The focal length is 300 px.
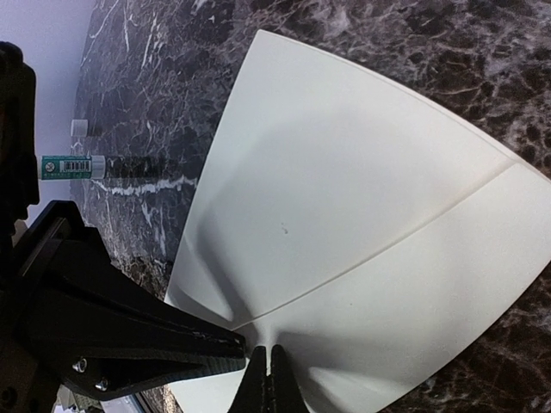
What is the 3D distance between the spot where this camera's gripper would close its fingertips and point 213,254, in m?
0.048

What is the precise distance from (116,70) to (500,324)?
31.4 centimetres

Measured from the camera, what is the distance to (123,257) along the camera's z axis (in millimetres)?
225

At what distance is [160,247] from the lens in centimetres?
16.5

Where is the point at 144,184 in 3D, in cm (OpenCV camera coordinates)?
(-8.0, -1.4, 17.9)

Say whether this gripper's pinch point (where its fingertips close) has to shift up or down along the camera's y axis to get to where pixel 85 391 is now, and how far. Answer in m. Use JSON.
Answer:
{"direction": "down", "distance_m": 0.025}

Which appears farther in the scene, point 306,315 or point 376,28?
point 306,315

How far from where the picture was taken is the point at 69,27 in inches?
16.40

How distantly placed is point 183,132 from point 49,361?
0.379 feet

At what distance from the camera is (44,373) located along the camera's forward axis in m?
0.079

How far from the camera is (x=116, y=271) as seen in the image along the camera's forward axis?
9.8 centimetres

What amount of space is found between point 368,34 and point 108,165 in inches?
9.91

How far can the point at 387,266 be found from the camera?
0.220ft

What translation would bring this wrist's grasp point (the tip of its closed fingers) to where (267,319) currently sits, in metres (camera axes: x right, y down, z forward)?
(0.000, -0.013, 0.005)

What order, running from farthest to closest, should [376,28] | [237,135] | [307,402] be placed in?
[237,135] > [307,402] > [376,28]

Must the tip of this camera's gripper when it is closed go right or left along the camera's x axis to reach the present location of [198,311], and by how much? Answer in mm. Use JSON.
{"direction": "left", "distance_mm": 34}

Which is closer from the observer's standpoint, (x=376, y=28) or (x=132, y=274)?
(x=376, y=28)

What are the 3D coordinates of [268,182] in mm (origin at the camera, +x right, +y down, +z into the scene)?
(0, -8, 96)

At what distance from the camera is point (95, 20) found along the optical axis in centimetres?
37.0

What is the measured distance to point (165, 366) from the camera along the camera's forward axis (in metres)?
0.102

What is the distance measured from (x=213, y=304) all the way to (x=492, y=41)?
13.3cm

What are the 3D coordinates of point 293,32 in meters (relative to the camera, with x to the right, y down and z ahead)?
(0.008, -0.057, 0.085)

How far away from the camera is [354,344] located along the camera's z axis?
2.91 inches

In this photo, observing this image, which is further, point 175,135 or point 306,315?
point 175,135

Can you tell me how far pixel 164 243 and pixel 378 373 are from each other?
131 millimetres

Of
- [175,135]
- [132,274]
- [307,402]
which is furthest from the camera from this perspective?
[132,274]
